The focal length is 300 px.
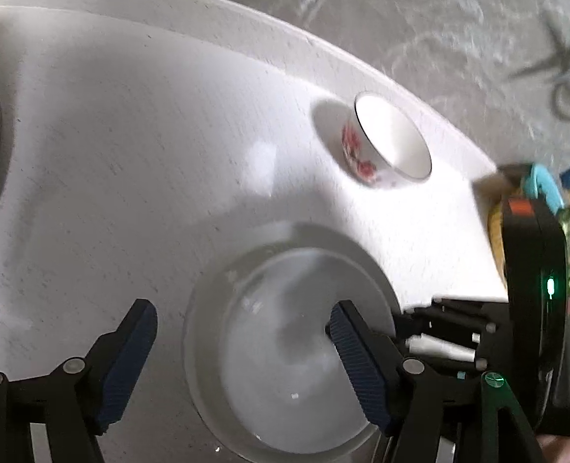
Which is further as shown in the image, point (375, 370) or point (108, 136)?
point (108, 136)

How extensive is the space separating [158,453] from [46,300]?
0.13 m

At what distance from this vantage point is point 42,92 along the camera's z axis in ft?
0.64

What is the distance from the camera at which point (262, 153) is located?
0.946ft

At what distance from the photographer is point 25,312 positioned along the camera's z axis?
0.447ft

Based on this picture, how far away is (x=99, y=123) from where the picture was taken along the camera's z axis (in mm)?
214

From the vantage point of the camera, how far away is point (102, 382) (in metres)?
0.06

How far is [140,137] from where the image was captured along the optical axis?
230 millimetres

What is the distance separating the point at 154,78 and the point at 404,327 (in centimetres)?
32.1

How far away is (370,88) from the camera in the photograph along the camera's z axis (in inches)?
15.80

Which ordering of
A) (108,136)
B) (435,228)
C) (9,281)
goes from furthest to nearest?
(435,228) > (108,136) > (9,281)

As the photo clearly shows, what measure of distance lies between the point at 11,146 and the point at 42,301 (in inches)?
5.36

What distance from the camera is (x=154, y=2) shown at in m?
0.28

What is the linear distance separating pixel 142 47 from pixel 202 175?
0.617 feet

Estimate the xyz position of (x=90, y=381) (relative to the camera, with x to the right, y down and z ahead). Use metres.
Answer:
(-0.050, 0.040, 0.061)

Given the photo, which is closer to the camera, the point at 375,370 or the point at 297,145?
the point at 375,370

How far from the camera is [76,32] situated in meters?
0.24

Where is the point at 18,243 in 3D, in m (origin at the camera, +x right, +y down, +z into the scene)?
(-0.182, 0.009, 0.149)

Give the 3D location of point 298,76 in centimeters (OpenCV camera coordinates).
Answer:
(2.4, -21.1, 37.9)

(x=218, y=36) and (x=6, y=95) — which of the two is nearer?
(x=6, y=95)

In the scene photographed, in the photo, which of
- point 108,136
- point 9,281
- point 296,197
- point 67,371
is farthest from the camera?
point 296,197

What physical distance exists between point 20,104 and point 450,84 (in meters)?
0.58

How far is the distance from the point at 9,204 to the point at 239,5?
344 millimetres
